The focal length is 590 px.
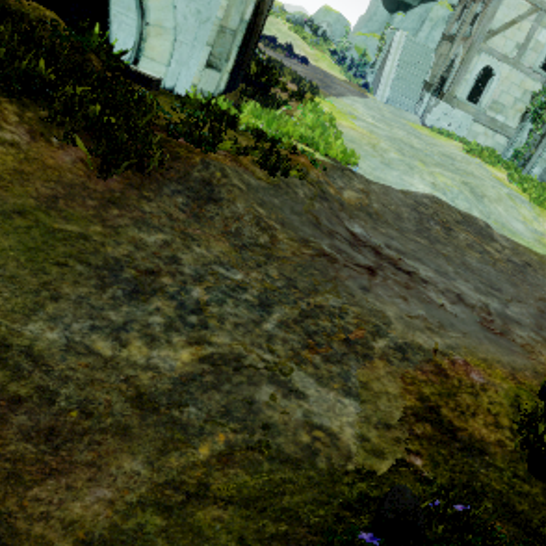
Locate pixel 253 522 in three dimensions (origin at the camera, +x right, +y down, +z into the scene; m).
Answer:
(-0.08, 1.43, 3.51)

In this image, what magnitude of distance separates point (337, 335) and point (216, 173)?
2935 millimetres

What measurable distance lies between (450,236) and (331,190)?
286 cm

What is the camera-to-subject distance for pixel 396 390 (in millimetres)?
5179

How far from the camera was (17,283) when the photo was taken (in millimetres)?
4898

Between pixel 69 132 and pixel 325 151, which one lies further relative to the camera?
pixel 325 151

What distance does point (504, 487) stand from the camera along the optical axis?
4.45 m

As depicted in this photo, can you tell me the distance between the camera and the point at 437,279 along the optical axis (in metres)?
8.42

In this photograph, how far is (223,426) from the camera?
13.5ft

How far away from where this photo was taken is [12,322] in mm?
4511

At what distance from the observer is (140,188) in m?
6.86

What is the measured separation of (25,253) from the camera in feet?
17.2

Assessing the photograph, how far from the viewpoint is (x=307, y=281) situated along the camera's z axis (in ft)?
21.6

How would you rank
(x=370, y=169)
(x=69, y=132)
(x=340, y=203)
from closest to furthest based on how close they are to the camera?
(x=69, y=132) < (x=340, y=203) < (x=370, y=169)

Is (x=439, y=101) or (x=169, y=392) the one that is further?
(x=439, y=101)

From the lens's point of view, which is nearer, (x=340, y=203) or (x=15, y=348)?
(x=15, y=348)

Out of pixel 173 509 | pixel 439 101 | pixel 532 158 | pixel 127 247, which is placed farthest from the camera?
pixel 439 101

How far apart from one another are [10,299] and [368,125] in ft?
45.9

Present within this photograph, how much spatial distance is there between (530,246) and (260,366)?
1092 cm

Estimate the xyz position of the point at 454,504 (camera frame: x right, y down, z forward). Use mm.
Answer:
(1293, 1639, 4049)

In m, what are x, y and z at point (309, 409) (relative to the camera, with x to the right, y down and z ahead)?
(0.30, 1.02, 4.51)

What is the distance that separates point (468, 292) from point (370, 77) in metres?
29.7

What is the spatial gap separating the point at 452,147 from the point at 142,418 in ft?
74.7
